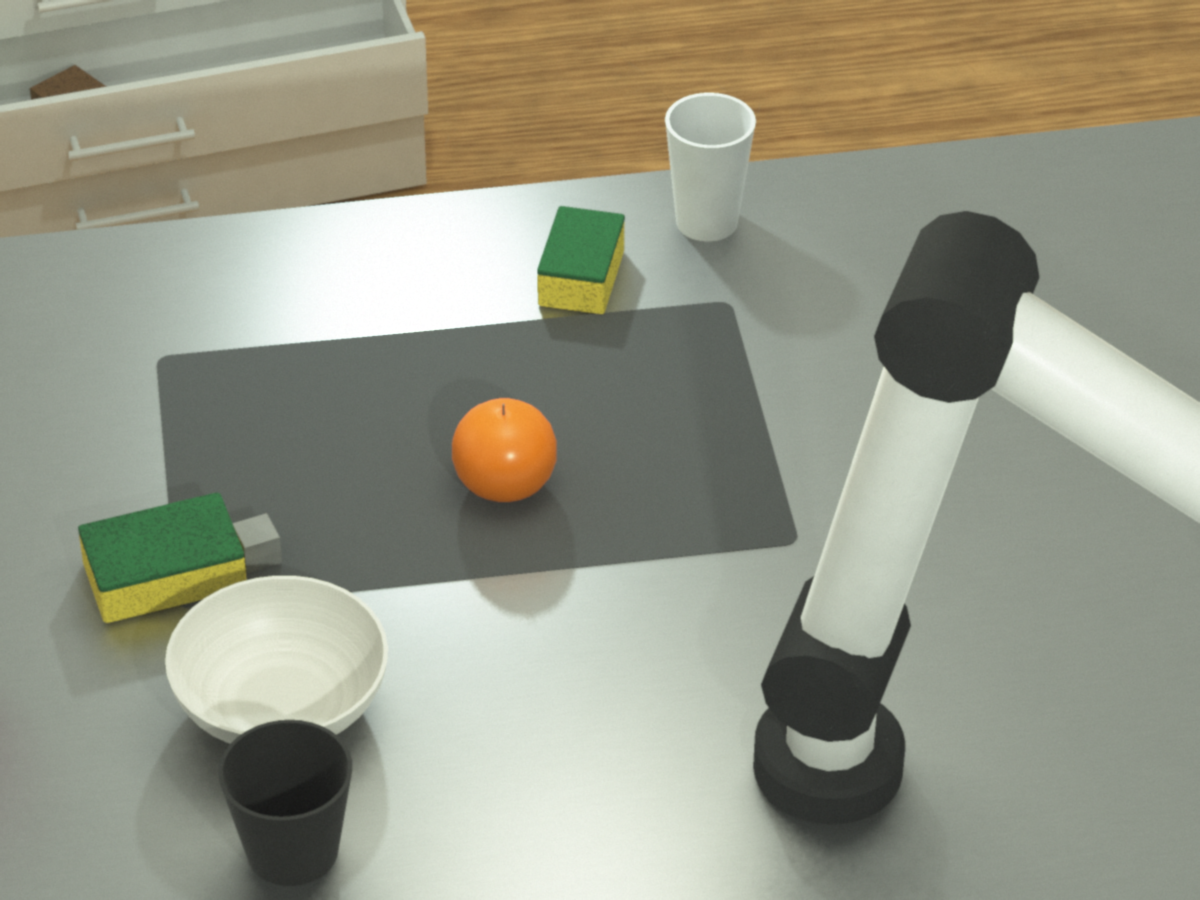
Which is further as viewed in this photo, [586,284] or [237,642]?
[586,284]

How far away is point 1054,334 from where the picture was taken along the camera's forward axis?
78.68 inches

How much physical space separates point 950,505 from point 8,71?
1.627m

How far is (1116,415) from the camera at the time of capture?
78.88 inches

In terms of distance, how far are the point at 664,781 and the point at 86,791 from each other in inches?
16.00

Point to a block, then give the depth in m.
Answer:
[259,542], 2.462 m

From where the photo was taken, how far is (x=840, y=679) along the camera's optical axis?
7.235 ft

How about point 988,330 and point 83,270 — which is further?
point 83,270

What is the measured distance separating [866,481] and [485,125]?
76.46 inches

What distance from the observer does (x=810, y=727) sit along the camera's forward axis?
7.371 ft

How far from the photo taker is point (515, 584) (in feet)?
8.108

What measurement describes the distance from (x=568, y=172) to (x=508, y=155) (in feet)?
0.258

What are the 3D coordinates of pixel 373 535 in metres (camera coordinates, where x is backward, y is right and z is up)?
(-2.508, -0.172, -0.065)

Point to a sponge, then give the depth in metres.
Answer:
(161, 556), 2.436 metres

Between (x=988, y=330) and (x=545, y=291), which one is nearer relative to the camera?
(x=988, y=330)

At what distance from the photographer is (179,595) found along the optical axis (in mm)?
2443

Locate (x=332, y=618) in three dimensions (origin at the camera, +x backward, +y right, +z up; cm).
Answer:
(-240.6, -19.5, -12.3)

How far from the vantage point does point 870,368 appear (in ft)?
8.702

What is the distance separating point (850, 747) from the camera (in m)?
2.277
